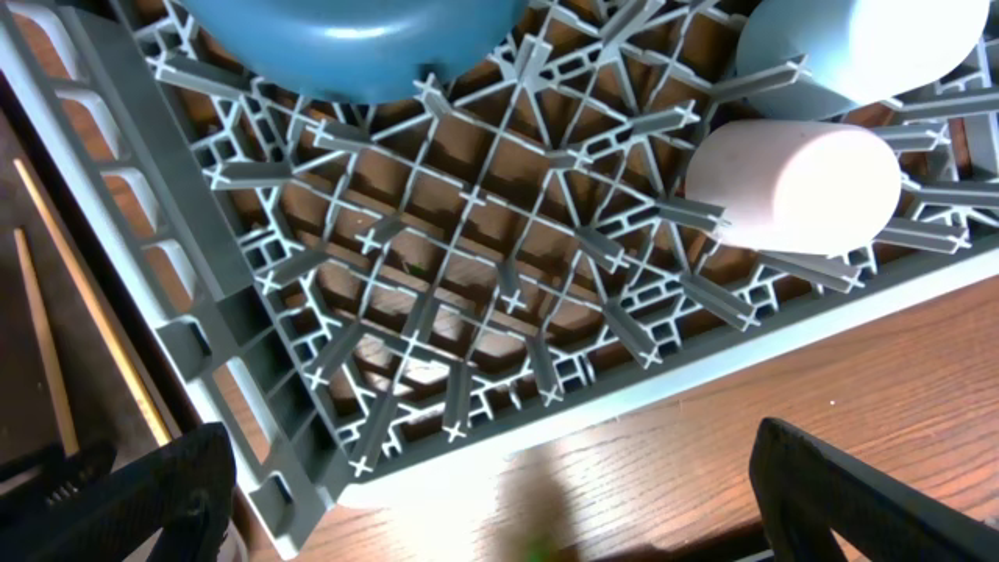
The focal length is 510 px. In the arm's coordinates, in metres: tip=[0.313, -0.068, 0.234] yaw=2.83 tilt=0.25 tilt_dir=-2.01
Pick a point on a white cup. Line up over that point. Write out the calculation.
White cup: at (803, 178)
Spot straight below the gripper: (484, 268)
Gap right in the picture ≈ 0.138 m
Gap up in the picture ≈ 0.057 m
Picture right, in the arm's axes = (cos(yaw), sin(yaw)) = (cos(2.83), sin(2.83)) = (-0.952, 0.307)
Picture up, in the arm's axes = (-sin(yaw), cos(yaw)) = (-0.307, -0.952)
Move = gap right * picture right + gap up * picture up = 0.138 * (-0.952, 0.307) + 0.057 * (-0.307, -0.952) = (-0.149, -0.012) m
New position = tip + move = (0.313, -0.068) + (-0.149, -0.012) = (0.164, -0.080) m
Length of the move = sqrt((-0.149)^2 + (-0.012)^2) = 0.149 m
Lined up before moving (within 0.02 m)? 0.149 >= 0.02, so no
